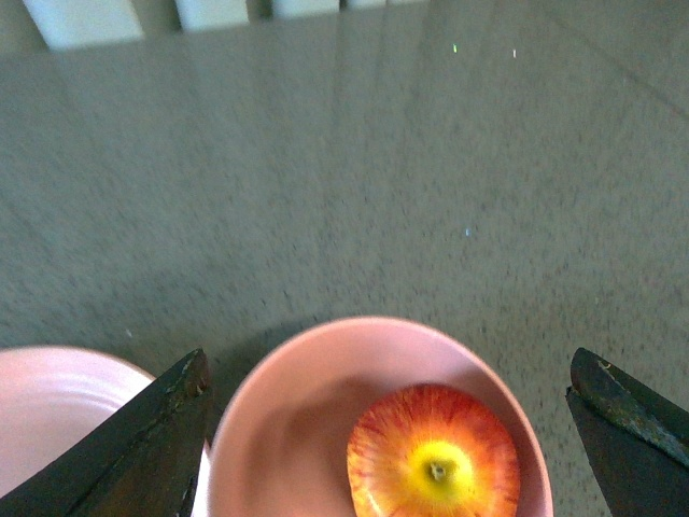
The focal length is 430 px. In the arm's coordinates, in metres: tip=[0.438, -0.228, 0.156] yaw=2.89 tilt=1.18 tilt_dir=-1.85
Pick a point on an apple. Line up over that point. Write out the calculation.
Apple: at (433, 463)
Going straight down, the gripper lands at: (345, 451)
Gap right in the image ≈ 0.032 m
Gap up in the image ≈ -0.006 m
Image right, in the arm's axes = (cos(yaw), sin(yaw)) = (cos(2.89), sin(2.89)) = (-0.969, 0.249)
Image up, in the arm's axes = (-sin(yaw), cos(yaw)) = (-0.249, -0.969)
Move = gap right × image right + gap up × image up = 0.032 × (-0.969, 0.249) + (-0.006) × (-0.249, -0.969) = (-0.030, 0.014) m
Goal = tip + move = (0.438, -0.228) + (-0.030, 0.014) = (0.408, -0.214) m
Distance to move = √((-0.030)² + 0.014²) = 0.033 m
Already lined up (within 0.02 m)? 0.033 ≥ 0.02, so no
